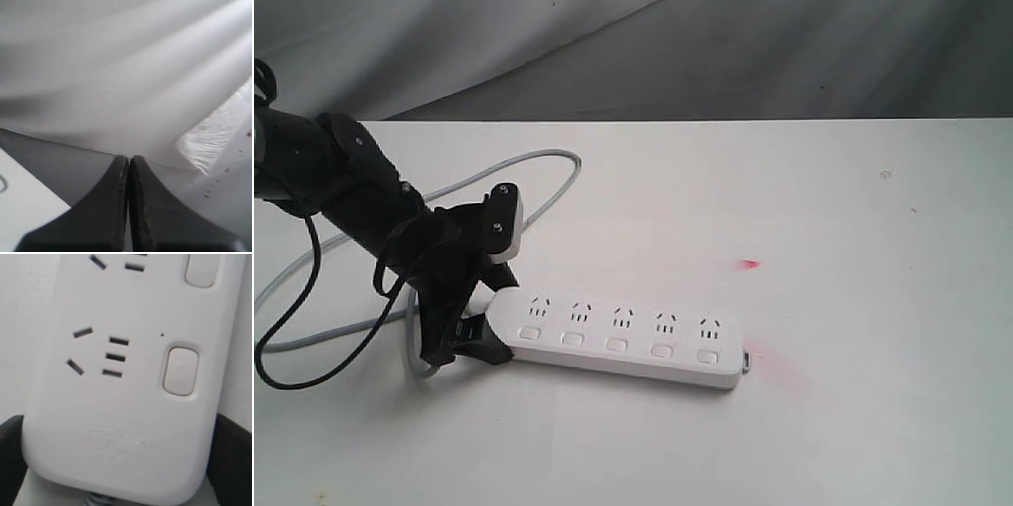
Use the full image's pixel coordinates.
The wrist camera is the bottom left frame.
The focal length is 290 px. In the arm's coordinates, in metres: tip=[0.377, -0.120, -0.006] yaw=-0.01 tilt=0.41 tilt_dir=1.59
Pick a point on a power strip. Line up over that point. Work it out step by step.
Power strip: pixel (121, 418)
Going straight down, the gripper lands at: (118, 446)
Error right in the picture ~ 0.001 m
Error up in the picture ~ 0.013 m
Picture right, in the arm's axes = (cos(yaw), sin(yaw)) = (cos(-0.01), sin(-0.01)) = (1.000, -0.010)
Picture up, in the arm's axes = (-sin(yaw), cos(yaw)) = (0.010, 1.000)
Move = error right * picture right + error up * picture up = 0.001 * (1.000, -0.010) + 0.013 * (0.010, 1.000) = (0.001, 0.013) m
New position = tip + move = (0.377, -0.120) + (0.001, 0.013) = (0.378, -0.107) m
Length of the move = sqrt(0.001**2 + 0.013**2) = 0.013 m
Lined up to begin with (within 0.02 m)? 0.013 < 0.02, so yes
